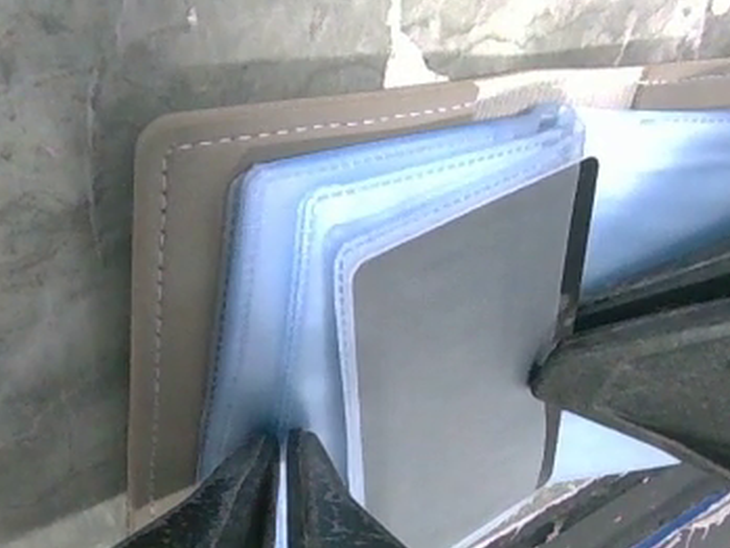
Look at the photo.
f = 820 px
does the grey card at (454, 346) sit closer to the lens than the spot at pixel (680, 245) does
Answer yes or no. Answer: Yes
How far do you reckon the grey card at (454, 346) is from the spot at pixel (72, 321)? Answer: 67 mm
Need the closer of the spot at pixel (72, 321) and the spot at pixel (634, 229) to the camera. Answer: The spot at pixel (72, 321)
What depth does the camera see the spot at pixel (388, 304) at? Answer: 132 mm
how far away is the spot at pixel (74, 364) from the camera in this shot Answer: 121 mm
Give the depth of the spot at pixel (381, 270) relative to the camera. Answer: 128 mm
How far into the scene is the spot at pixel (126, 306), counting from the camera? Answer: 122 mm
